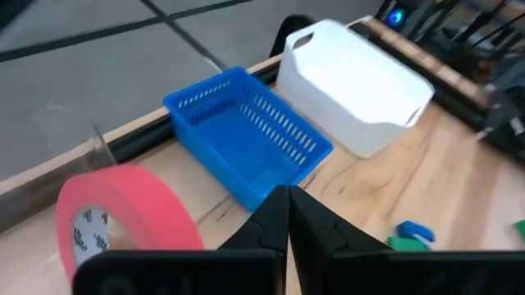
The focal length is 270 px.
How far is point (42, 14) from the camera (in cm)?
155.0
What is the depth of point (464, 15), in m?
2.413
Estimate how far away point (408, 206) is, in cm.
34.2
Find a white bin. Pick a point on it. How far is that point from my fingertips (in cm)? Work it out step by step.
Where the fingertips would meet: pixel (288, 196), depth: about 11.0 cm
White bin: pixel (356, 91), depth: about 44.3 cm
Forward = object depth - fingertip depth = 44.3 - 11.0 = 33.3 cm
Right of the fingertips: about 14.4 cm
Down from the fingertips: about -11.7 cm
Total distance = sqrt(forward^2 + right^2 + down^2) = sqrt(33.3^2 + 14.4^2 + (-11.7)^2) = 38.1 cm
